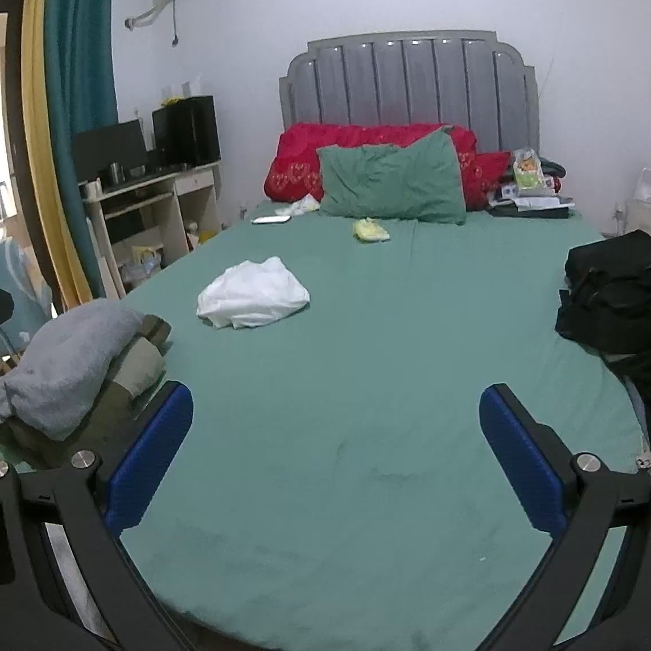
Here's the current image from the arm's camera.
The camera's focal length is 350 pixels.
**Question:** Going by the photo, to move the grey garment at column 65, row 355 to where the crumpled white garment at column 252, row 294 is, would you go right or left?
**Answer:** right

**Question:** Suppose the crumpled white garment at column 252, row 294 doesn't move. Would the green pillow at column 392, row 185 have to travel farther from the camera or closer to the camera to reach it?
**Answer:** closer

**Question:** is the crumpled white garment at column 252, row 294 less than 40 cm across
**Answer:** Yep

